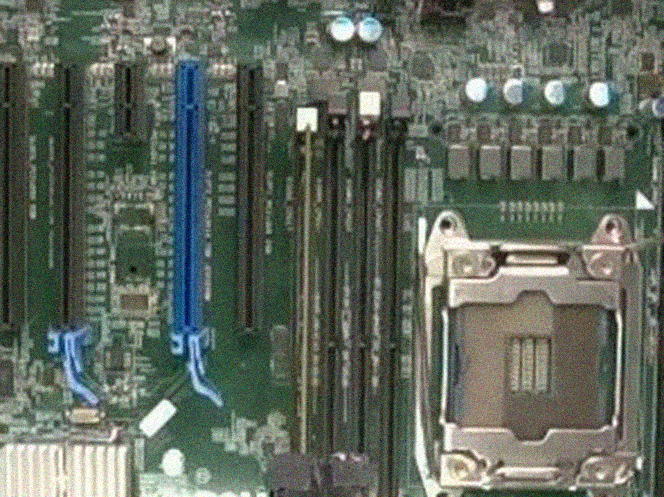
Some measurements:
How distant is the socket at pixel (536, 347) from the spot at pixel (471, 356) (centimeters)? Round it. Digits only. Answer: 2
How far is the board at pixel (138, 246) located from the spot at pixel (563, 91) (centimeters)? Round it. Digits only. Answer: 15
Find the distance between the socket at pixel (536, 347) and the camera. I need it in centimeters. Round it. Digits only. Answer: 31
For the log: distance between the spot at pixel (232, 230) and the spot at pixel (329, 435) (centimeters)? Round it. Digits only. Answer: 8
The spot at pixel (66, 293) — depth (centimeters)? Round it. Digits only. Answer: 29
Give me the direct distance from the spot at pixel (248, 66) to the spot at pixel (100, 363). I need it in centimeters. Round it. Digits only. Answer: 11
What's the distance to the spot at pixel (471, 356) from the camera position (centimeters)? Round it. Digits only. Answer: 31
